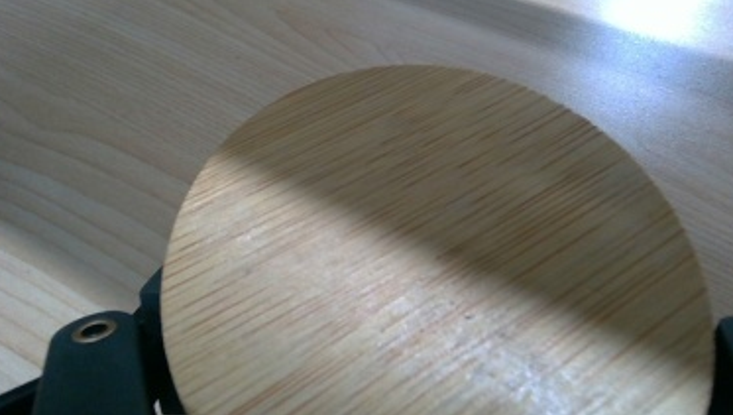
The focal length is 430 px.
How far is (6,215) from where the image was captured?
155 millimetres

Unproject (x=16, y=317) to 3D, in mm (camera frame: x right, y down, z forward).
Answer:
(-114, 36, 135)

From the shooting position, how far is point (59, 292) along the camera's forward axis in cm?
14.0

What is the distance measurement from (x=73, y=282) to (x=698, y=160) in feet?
0.776

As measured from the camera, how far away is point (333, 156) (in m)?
0.059

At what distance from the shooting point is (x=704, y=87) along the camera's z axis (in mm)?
191

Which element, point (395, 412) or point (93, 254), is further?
point (93, 254)

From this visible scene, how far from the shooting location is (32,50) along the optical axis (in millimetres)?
203

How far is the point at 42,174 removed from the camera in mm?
165

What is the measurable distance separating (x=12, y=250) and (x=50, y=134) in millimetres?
54

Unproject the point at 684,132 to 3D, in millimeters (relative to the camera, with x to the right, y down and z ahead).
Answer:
(131, -31, 178)

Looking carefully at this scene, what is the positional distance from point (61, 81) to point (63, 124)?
0.093 ft

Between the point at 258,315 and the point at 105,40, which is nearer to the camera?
the point at 258,315

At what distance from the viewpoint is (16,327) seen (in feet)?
0.438

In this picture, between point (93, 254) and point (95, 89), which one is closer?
point (93, 254)

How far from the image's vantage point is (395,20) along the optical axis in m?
0.215

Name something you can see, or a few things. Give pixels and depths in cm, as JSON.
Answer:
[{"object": "round wooden lid", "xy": [435, 252], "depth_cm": 5.3}]

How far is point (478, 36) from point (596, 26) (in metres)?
0.060
